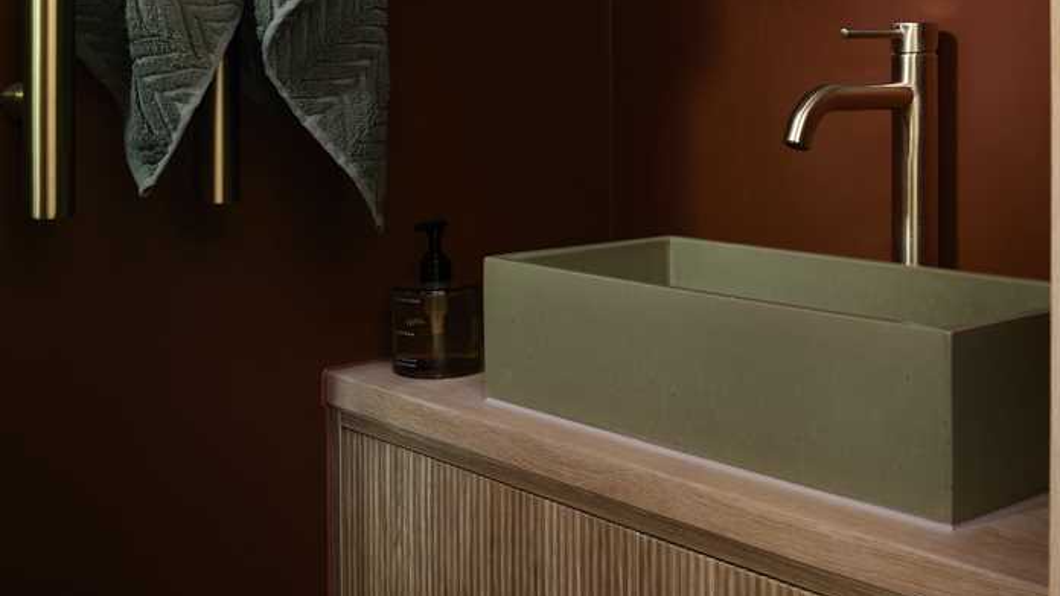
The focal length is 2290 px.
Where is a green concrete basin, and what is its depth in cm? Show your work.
Location: (786, 363)
Edge pixels: (485, 308), (1044, 412)
Size in the image = √((1044 - 485)² + (412 - 308)²) = 569 px
True size ≈ 46.1 cm
Distance = focal length × true size / size in the image = 2290 × 46.1 / 569 = 185.5 cm
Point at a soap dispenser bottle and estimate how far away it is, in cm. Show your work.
Location: (436, 317)
Edge pixels: (433, 220), (437, 378)
Size in the image = √((437 - 433)² + (378 - 220)²) = 158 px
True size ≈ 15.2 cm
Distance = focal length × true size / size in the image = 2290 × 15.2 / 158 = 220.3 cm
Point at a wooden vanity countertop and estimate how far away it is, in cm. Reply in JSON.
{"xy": [731, 509], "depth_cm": 179.1}
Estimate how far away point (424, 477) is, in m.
2.099
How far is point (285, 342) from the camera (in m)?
2.213
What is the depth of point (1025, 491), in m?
1.770
